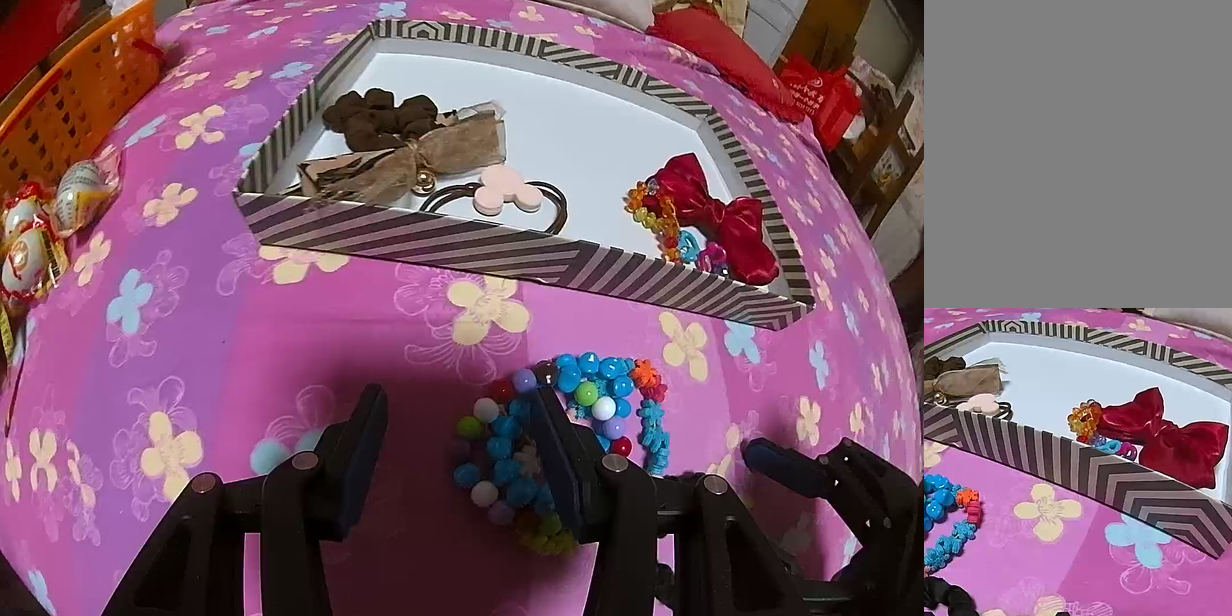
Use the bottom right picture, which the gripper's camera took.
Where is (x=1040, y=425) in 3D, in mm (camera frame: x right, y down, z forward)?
(-28, -28, 231)

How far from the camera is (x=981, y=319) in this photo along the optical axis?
55.4cm

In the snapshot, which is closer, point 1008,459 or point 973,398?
point 1008,459

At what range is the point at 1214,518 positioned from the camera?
0.138 m

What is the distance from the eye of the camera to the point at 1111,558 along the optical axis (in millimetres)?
147

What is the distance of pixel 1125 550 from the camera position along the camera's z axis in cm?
15.1

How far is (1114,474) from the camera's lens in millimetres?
155

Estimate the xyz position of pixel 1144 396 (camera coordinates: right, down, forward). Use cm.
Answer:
(5.3, -5.2, 23.0)

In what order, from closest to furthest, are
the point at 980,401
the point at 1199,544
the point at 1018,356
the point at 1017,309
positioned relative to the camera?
the point at 1199,544 < the point at 980,401 < the point at 1018,356 < the point at 1017,309

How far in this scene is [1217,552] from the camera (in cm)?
14.9

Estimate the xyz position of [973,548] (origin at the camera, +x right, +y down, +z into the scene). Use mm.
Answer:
(-53, 44, 143)

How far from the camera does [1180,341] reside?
16.65 inches

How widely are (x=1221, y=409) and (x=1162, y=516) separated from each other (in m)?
0.194

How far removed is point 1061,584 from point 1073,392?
18.7 centimetres

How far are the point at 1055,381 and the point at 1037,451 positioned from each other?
0.478ft

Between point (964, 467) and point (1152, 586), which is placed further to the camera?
point (964, 467)

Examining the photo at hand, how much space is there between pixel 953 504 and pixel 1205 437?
0.168m

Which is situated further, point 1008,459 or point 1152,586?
point 1008,459

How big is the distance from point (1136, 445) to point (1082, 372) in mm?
131

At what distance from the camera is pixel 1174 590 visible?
13.6cm

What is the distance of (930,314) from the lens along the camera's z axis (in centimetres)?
62.0

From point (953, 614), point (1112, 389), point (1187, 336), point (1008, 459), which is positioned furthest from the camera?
point (1187, 336)

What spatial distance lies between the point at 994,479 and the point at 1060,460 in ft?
0.156
